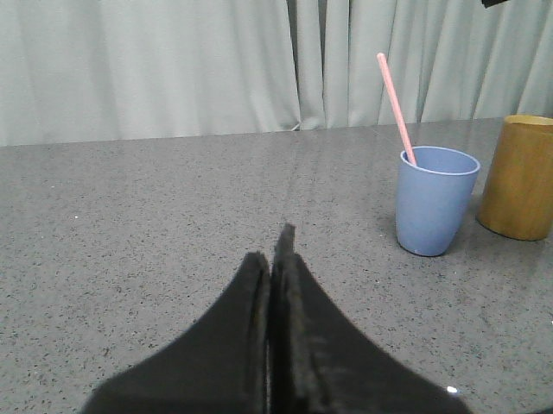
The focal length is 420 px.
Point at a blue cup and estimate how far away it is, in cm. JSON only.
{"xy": [435, 187], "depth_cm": 41.8}
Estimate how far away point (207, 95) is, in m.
0.783
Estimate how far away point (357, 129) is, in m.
0.879
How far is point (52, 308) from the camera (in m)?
0.376
